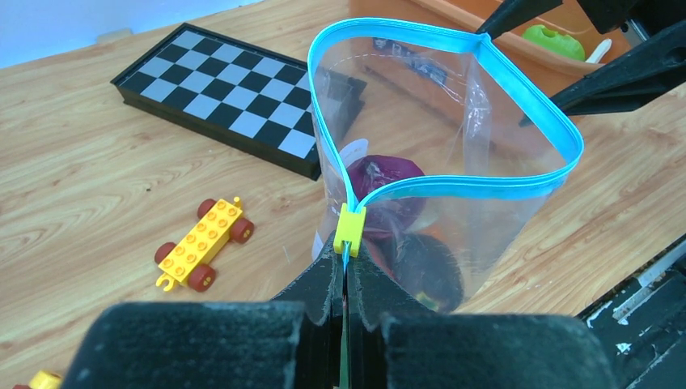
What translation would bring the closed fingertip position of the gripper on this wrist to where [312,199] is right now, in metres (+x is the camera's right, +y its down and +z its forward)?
(-0.043, -0.015, 0.278)

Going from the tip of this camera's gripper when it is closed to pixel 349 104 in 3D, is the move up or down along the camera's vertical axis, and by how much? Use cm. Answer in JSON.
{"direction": "up", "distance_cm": 7.4}

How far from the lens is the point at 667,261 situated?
0.404 meters

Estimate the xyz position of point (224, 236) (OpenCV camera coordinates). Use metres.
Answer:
(-0.134, 0.041, 0.375)

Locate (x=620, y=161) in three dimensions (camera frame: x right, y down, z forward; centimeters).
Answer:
(37.7, -5.0, 47.9)

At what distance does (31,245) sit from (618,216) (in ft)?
2.264

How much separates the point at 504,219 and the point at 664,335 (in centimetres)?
34.5

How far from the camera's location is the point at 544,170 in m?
0.182

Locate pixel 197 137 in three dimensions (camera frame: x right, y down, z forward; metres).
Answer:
(-0.206, -0.082, 0.473)

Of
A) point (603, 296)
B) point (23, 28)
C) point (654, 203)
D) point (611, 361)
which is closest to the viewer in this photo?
point (611, 361)

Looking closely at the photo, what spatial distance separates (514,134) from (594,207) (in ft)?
1.040

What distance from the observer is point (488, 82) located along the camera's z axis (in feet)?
0.721

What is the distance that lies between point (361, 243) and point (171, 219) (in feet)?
1.163

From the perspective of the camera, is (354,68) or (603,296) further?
(603,296)

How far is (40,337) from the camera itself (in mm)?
334

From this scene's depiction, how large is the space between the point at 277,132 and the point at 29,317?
1.036ft

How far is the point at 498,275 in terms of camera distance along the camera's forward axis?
0.384m

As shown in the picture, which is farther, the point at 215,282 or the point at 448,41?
the point at 215,282

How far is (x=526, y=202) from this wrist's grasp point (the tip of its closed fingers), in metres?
0.081

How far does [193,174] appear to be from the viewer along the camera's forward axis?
1.446 feet

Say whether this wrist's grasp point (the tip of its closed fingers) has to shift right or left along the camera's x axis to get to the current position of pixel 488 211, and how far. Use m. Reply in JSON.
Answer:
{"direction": "right", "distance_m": 0.064}

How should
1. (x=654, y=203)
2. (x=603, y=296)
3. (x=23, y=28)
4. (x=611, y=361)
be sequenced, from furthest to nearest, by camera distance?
(x=23, y=28) → (x=654, y=203) → (x=603, y=296) → (x=611, y=361)

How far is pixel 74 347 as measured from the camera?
1.085 feet

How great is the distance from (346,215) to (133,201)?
39.4 cm

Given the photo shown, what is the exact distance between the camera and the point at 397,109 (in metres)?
0.231

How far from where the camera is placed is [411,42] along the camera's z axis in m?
0.208

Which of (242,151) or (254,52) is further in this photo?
(254,52)
